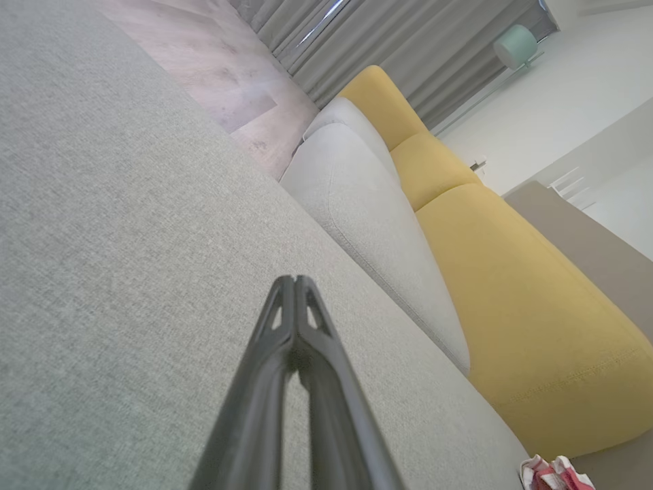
Point <511, 174> is less than 4 m from camera, true? (yes/no)

Yes

farther from camera: point <246, 42> than the garment at <556, 474>? (yes/no)

Yes

What is the distance between the camera and point <533, 231>? No need to be exact. Reply in plain English.

Somewhere near 1.2 m.

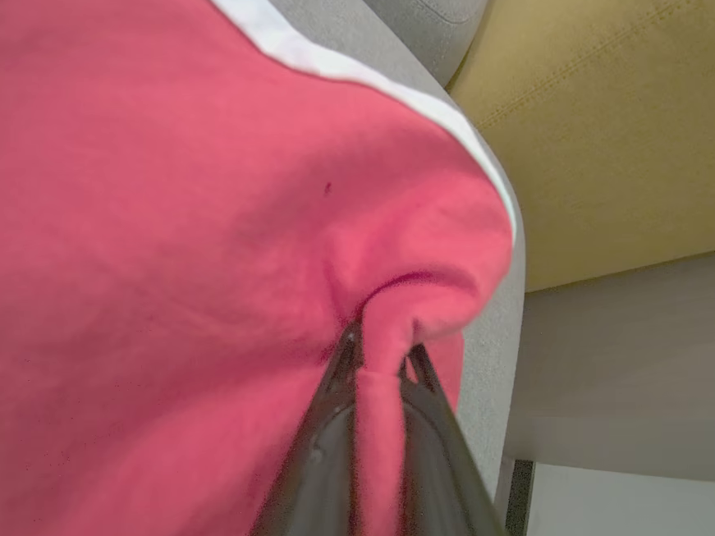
Point <566, 230> is less than 0.7 m from camera, true? (yes/no)

Yes

farther from camera: point <468, 11> than point <557, 160>? (yes/no)

Yes

What is the distance between the camera and point <690, 442>? No need to be exact. Reply in plain English.

Somewhere near 0.4 m.

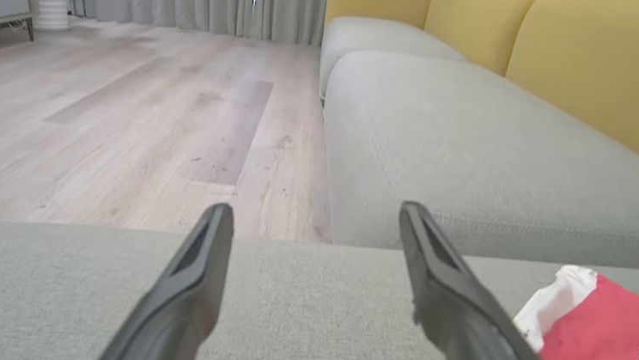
The grey seat at <495, 147> is less than 1 m from camera, true? (yes/no)

Yes

farther from camera: point <65, 43> than point <487, 173>? (yes/no)

Yes

What is the distance between the camera and point <196, 123>? No need to be exact. Reply in plain English.

Somewhere near 1.6 m.

